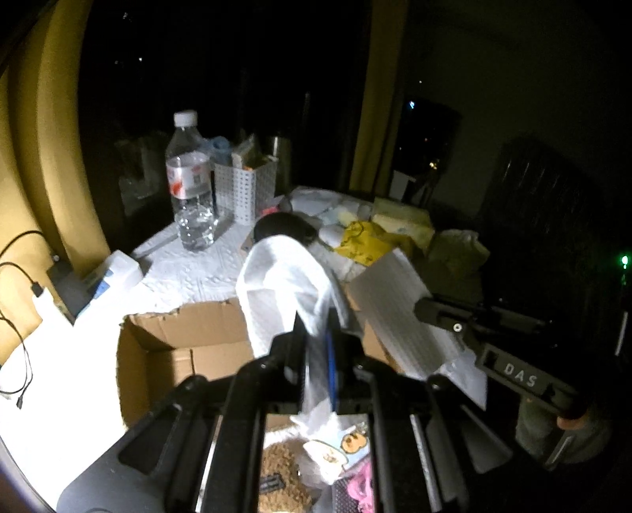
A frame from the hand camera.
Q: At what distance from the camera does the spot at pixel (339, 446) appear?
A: 168 millimetres.
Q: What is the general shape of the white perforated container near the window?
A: Rectangular, like an open-topped box.
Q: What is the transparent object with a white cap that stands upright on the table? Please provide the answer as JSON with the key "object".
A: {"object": "plastic bottle"}
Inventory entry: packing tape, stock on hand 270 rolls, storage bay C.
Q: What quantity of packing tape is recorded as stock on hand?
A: The recorded stock on hand is 270 rolls.
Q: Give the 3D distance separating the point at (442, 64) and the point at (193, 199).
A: About 2048 millimetres.
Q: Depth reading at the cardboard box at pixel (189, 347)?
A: Looks like 240 millimetres.
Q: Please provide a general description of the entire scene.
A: A dimly lit, cluttered table stands beside dark windows and yellow curtains, with a plastic bottle, a white basket, an open cardboard box and assorted wrapped items upon it. A black gripper in the foreground extends over the box, near a piece of white, translucent wrapping material. The left side of the table is brightly illuminated, whereas the right side of the room is largely in darkness.
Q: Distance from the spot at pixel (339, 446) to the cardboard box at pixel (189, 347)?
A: Around 193 millimetres, point to point.
